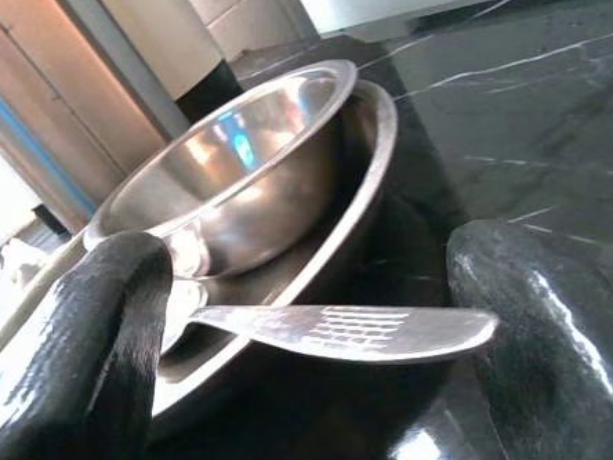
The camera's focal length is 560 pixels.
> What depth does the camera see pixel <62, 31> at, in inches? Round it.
Looks like 12 in.
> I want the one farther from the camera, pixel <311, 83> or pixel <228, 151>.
Pixel <228, 151> is further away.
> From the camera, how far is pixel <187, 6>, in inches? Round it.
About 18 in.
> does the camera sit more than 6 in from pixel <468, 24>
Yes
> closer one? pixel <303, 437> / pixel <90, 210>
That would be pixel <303, 437>.
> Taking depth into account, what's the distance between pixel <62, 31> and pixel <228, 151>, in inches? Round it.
Around 6 in, point to point.
